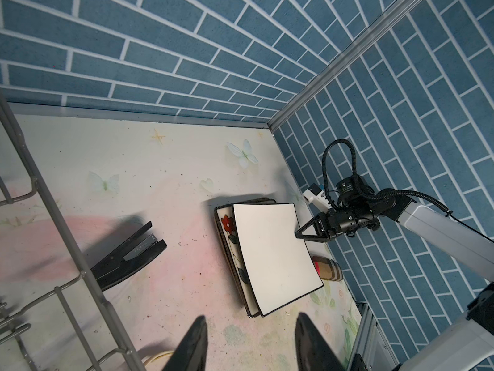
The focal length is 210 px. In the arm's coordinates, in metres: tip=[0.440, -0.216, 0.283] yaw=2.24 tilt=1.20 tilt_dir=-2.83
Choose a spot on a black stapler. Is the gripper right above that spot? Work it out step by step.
Black stapler: pixel (129, 257)
Going straight down, the gripper lands at: (113, 337)
Error right in the picture ~ -0.013 m, after correcting for the viewing angle (in raw pixels, the point is right of the landing spot)
Error up in the picture ~ 0.088 m
Picture right, in the arm's axes = (cos(yaw), sin(yaw)) = (cos(2.24), sin(2.24)) = (-0.620, 0.784)
Picture up, in the arm's axes = (-sin(yaw), cos(yaw)) = (-0.784, -0.620)
Move = error right * picture right + error up * picture up = -0.013 * (-0.620, 0.784) + 0.088 * (-0.784, -0.620) = (-0.061, -0.065) m
New position = tip + move = (0.440, -0.216) + (-0.061, -0.065) = (0.379, -0.281) m
Distance to move = sqrt((-0.061)**2 + (-0.065)**2) = 0.089 m
Lined up (within 0.02 m)? 0.089 >= 0.02, so no
